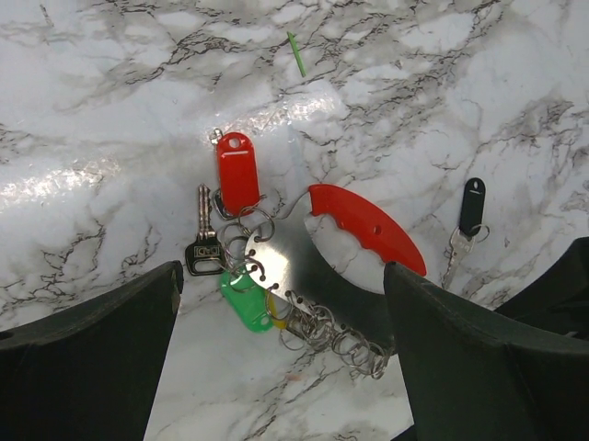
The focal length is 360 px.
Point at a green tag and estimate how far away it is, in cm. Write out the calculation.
Position in the image: (244, 300)
Endpoints: (233, 310), (262, 288)
Size in pixels = sqrt((262 - 233)^2 + (310 - 288)^2) = 36 px
Actual size: about 2.2 cm
Depth = focal length * actual size / size in pixels = 360 * 2.2 / 36 = 22.0 cm
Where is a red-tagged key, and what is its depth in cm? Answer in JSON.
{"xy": [237, 172], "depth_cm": 21.1}
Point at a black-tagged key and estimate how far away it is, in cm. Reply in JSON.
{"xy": [470, 207], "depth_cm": 29.2}
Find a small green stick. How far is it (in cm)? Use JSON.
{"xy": [296, 53], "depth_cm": 22.5}
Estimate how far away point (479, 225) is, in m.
0.290
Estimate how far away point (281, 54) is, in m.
0.221
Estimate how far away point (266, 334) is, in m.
0.232
